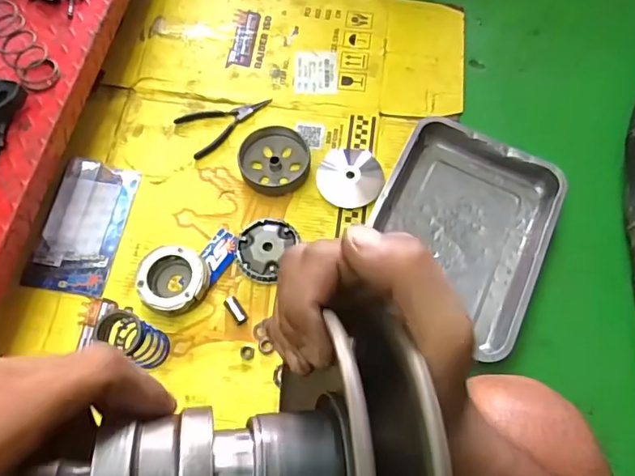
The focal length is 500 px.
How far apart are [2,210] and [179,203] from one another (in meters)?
0.251

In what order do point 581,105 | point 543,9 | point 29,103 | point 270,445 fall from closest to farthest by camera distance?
point 270,445 → point 29,103 → point 581,105 → point 543,9

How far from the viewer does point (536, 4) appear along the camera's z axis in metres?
1.097

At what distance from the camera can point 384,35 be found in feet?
3.253

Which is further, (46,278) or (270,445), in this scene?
(46,278)

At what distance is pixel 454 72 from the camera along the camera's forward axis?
94.3 cm

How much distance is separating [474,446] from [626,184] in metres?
0.777

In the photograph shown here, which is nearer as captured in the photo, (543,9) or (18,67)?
(18,67)

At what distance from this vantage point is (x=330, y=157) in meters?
0.875

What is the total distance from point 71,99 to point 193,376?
1.523 ft

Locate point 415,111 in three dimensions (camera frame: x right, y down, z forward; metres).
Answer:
(0.181, -0.232, 0.910)

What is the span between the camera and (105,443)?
183mm

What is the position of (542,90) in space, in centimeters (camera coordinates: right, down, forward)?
(44.8, -29.4, 98.4)

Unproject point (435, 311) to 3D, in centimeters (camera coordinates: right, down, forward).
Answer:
(4.3, 2.7, 18.2)

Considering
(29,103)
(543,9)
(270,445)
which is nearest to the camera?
(270,445)

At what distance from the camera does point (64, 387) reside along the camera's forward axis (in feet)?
0.558

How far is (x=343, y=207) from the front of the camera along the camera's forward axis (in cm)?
82.7

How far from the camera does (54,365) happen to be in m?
0.172

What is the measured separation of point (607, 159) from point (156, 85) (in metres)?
0.828

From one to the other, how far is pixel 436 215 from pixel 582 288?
0.262 meters

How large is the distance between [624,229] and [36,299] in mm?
947

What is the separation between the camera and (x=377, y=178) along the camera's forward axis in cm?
84.6

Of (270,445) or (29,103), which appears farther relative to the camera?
(29,103)
